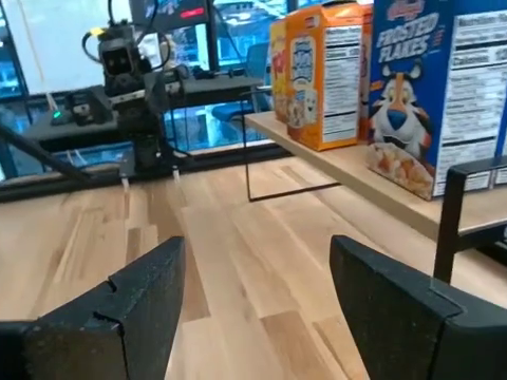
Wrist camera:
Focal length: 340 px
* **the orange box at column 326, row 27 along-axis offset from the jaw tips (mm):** 209
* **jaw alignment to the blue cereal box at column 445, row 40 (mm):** 100 to the right, then 66 up
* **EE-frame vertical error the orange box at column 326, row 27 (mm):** 82 up
